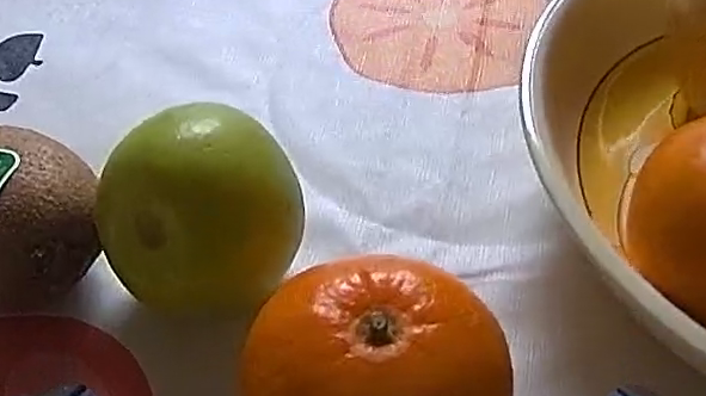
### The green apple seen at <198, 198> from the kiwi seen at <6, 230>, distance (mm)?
~53 mm

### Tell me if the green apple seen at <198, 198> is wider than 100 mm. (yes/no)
no

